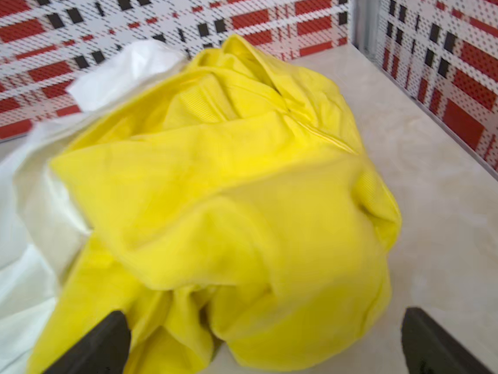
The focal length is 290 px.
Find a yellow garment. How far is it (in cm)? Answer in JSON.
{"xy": [233, 197], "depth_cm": 15.6}
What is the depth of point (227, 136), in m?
0.208
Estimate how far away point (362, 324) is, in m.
0.182
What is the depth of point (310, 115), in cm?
22.8
